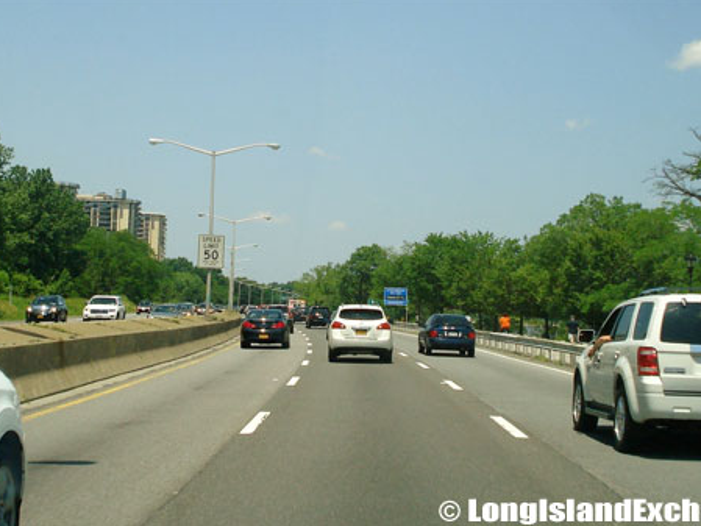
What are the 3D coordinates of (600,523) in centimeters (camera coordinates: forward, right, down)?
(670, 183, 191)

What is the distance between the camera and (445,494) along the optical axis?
24.9ft

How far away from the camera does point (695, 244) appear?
7552cm

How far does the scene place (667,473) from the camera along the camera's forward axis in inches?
349

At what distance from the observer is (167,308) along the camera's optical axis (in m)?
63.9

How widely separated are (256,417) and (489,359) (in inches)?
801

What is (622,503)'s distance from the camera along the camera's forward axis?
7.27 metres

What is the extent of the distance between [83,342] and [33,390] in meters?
3.16

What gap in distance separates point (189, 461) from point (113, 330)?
14536 mm

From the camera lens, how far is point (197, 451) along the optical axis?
32.2ft

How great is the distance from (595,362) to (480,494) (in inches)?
183

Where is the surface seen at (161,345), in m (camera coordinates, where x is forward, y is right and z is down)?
(26.01, -5.29, 2.32)

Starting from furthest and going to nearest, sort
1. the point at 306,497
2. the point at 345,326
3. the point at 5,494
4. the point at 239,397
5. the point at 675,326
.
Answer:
the point at 345,326 > the point at 239,397 > the point at 675,326 > the point at 306,497 > the point at 5,494

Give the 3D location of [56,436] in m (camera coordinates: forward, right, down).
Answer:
(10.89, -3.43, 2.03)

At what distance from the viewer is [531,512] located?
6973mm

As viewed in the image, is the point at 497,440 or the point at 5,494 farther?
the point at 497,440

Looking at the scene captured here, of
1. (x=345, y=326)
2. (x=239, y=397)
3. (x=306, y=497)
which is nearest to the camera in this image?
(x=306, y=497)

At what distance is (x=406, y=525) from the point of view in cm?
644

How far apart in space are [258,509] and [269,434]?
4.33 meters

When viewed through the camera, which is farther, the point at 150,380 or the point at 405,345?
the point at 405,345

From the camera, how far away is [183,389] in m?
17.5

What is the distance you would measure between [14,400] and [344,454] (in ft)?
15.1

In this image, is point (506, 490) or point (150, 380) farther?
point (150, 380)
